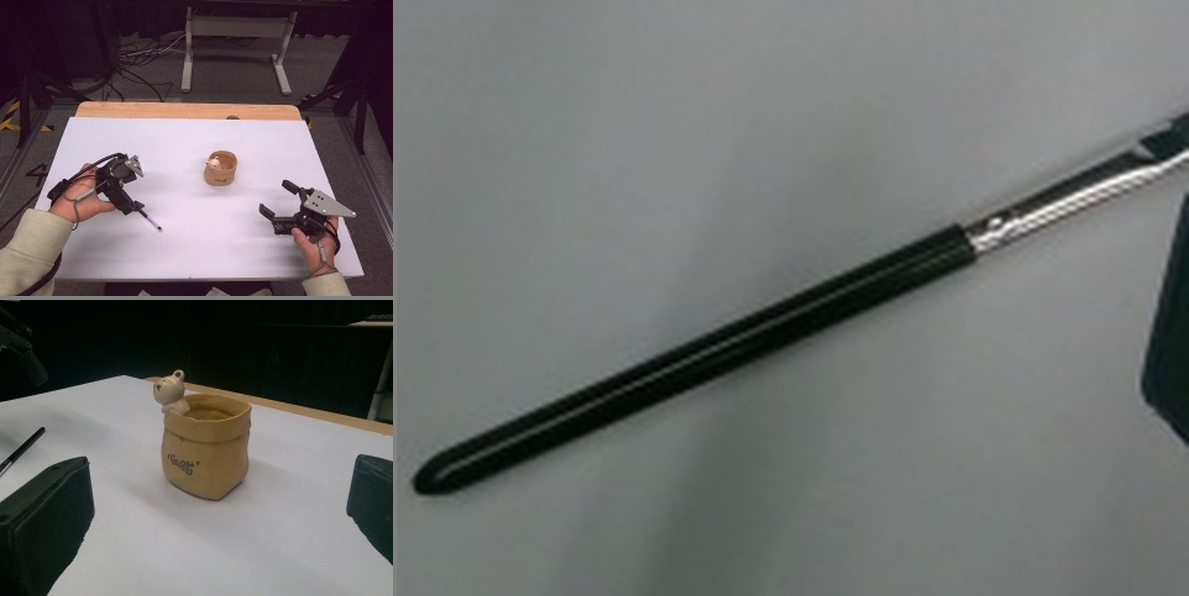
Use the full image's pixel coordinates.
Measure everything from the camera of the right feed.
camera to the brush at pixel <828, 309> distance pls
16.8 centimetres.
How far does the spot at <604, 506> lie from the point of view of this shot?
16.7 centimetres.
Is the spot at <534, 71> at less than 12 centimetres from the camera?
No.
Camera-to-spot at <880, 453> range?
17.1 centimetres.
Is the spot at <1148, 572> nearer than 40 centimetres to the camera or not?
Yes.
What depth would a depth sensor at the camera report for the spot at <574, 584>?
16.7 centimetres.
